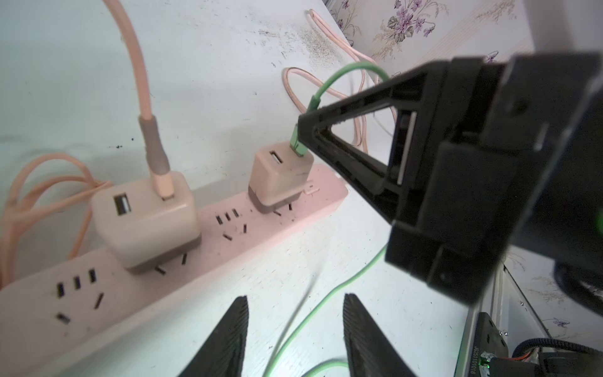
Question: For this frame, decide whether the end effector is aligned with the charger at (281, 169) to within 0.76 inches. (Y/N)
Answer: N

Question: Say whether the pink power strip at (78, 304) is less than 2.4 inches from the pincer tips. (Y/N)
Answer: N

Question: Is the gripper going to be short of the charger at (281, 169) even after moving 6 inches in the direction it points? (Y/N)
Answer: N

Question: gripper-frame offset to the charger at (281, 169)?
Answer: left 0.5 inches, then up 1.1 inches, then forward 3.2 inches

